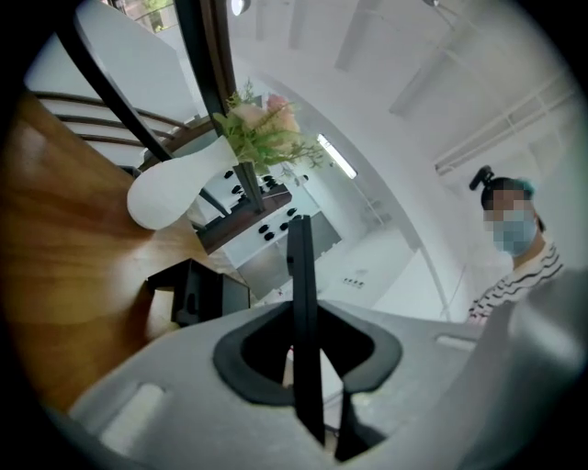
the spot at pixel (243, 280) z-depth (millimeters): 2806
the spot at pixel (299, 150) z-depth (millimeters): 196
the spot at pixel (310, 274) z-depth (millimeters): 110
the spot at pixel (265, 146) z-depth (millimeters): 178
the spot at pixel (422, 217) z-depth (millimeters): 1336
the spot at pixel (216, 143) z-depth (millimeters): 184
